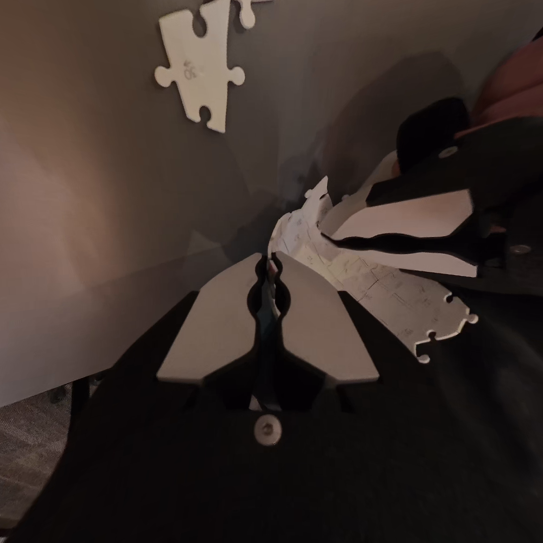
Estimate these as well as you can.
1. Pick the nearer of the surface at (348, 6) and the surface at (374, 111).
In this photo, of the surface at (348, 6) and the surface at (374, 111), the one closer to the camera is the surface at (348, 6).
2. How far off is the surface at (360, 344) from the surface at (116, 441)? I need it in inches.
distance from the surface at (116, 441) to the surface at (360, 344) is roughly 2.7in
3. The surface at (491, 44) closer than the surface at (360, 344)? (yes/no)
no
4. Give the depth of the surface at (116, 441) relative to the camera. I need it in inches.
The range from the camera to the surface at (116, 441) is 2.0in.
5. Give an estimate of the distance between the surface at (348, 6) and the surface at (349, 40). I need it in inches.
From the surface at (348, 6) to the surface at (349, 40) it is 0.4in.
